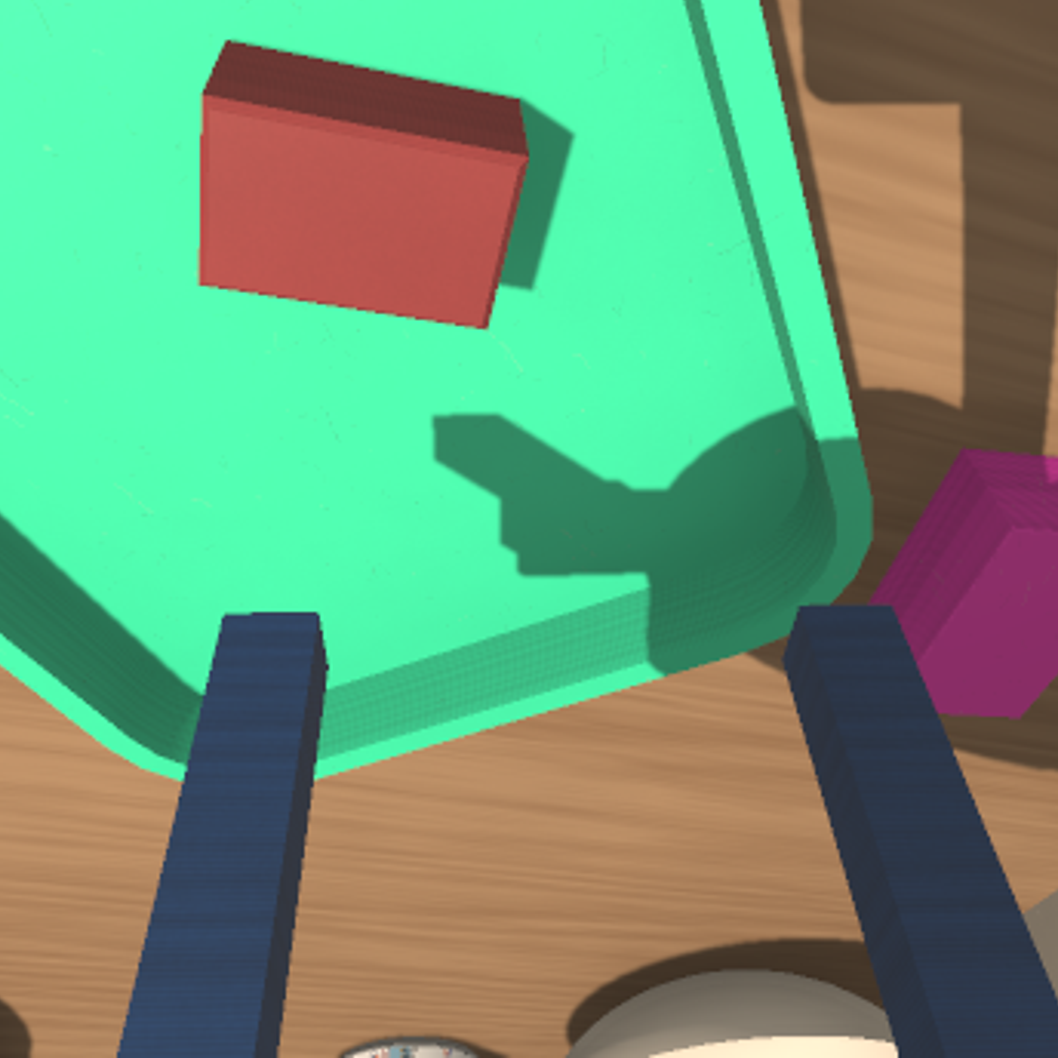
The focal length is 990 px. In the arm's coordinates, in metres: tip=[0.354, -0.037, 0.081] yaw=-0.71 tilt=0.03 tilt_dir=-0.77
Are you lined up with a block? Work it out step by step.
Block: at (355, 186)
Where the gripper would land: (522, 349)
Error right in the image ≈ -0.024 m
Error up in the image ≈ 0.042 m
Image right, in the arm's axes = (cos(yaw), sin(yaw)) = (cos(-0.71), sin(-0.71)) = (0.758, -0.652)
Image up, in the arm's axes = (-sin(yaw), cos(yaw)) = (0.652, 0.758)
Move = error right × image right + error up × image up = -0.024 × (0.758, -0.652) + 0.042 × (0.652, 0.758) = (0.009, 0.047) m
Target = tip + move = (0.354, -0.037) + (0.009, 0.047) = (0.363, 0.010) m
Distance to move = √(0.009² + 0.047²) = 0.048 m
Lined up (within 0.02 m)? 0.048 ≥ 0.02, so no
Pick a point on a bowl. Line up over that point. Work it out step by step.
Bowl: at (742, 1016)
Where the gripper would land: (522, 349)
Error right in the image ≈ 0.076 m
Error up in the image ≈ -0.245 m
Image right, in the arm's axes = (cos(yaw), sin(yaw)) = (cos(-0.71), sin(-0.71)) = (0.758, -0.652)
Image up, in the arm's axes = (-sin(yaw), cos(yaw)) = (0.652, 0.758)
Move = error right × image right + error up × image up = 0.076 × (0.758, -0.652) + (-0.245) × (0.652, 0.758) = (-0.102, -0.235) m
Target = tip + move = (0.354, -0.037) + (-0.102, -0.235) = (0.252, -0.272) m
Distance to move = √((-0.102)² + (-0.235)²) = 0.256 m
Lined up to begin with (within 0.02 m)? 0.256 ≥ 0.02, so no
